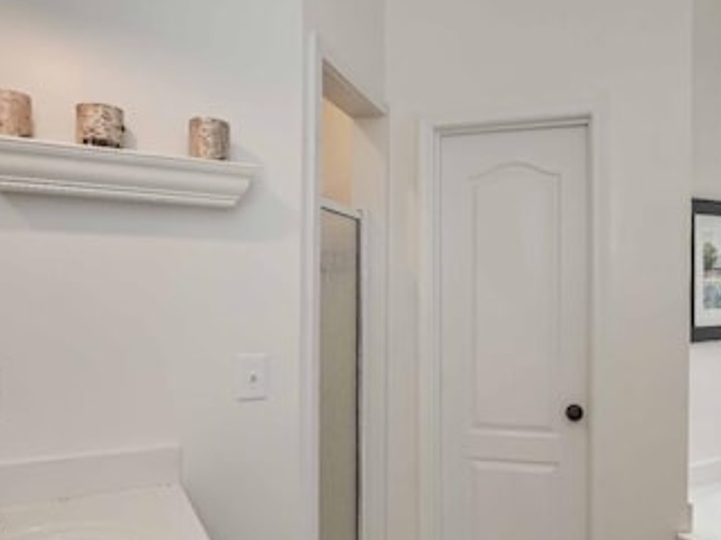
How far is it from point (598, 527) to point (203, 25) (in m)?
2.16

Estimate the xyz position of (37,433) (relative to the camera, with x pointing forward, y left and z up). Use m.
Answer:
(1.49, 0.80, -0.42)

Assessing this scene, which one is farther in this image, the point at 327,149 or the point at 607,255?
the point at 327,149

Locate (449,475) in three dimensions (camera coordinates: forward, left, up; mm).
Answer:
(2273, -388, -876)

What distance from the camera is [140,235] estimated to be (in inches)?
62.7

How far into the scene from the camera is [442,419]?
7.53 feet

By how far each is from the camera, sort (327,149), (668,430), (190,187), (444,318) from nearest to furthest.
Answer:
(190,187), (668,430), (444,318), (327,149)

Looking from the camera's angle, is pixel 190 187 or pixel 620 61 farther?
pixel 620 61

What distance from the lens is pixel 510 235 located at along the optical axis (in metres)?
2.28

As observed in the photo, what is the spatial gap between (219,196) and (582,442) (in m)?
1.63

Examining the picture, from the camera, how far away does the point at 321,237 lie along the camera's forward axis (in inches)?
74.7

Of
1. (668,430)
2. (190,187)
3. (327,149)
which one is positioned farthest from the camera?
(327,149)

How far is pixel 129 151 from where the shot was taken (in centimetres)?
151

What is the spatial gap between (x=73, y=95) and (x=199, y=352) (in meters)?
0.73

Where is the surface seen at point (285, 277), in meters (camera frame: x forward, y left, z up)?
(1.68, 0.20, -0.03)

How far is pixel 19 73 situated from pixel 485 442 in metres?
1.95

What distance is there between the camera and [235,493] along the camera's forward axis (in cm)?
162

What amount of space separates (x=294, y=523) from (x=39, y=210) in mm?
1083

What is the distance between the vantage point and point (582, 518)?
6.84 ft

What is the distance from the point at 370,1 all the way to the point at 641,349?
1700mm

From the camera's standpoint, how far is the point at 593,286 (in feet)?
6.82

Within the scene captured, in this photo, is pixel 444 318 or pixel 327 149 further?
pixel 327 149

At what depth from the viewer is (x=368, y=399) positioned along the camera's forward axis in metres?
2.28
